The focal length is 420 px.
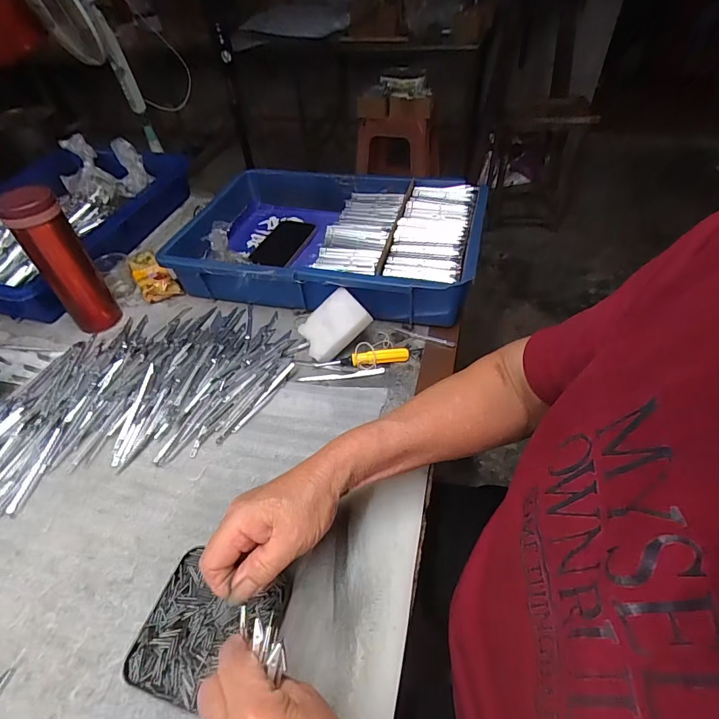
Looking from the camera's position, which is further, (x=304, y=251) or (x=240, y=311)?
(x=304, y=251)

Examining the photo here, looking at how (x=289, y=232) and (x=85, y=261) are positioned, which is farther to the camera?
(x=289, y=232)

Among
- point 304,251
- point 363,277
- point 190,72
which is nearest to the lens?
point 363,277

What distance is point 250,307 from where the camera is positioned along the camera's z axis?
0.596 meters

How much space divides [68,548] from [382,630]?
0.290 metres

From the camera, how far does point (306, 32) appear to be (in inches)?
57.83

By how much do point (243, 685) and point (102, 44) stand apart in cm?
186.4

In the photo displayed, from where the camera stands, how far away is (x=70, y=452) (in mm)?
442

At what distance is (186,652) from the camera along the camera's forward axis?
0.313m

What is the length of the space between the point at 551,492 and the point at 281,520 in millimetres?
173

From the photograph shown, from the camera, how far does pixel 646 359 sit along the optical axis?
220mm

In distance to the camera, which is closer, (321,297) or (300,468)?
(300,468)

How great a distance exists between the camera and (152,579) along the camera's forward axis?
14.14 inches

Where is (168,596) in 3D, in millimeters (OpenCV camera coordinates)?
(-157, 194, 344)

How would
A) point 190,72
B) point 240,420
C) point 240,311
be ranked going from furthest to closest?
point 190,72, point 240,311, point 240,420

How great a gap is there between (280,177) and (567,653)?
715 millimetres

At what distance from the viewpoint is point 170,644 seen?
317mm

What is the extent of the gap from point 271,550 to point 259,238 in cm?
56.0

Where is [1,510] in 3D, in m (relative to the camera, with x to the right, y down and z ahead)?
(-0.347, 0.146, 0.406)

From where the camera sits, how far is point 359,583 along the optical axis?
340 millimetres

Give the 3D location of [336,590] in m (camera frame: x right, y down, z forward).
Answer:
(-0.019, 0.188, 0.342)

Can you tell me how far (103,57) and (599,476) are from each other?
191.4cm

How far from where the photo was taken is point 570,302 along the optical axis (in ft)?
4.605
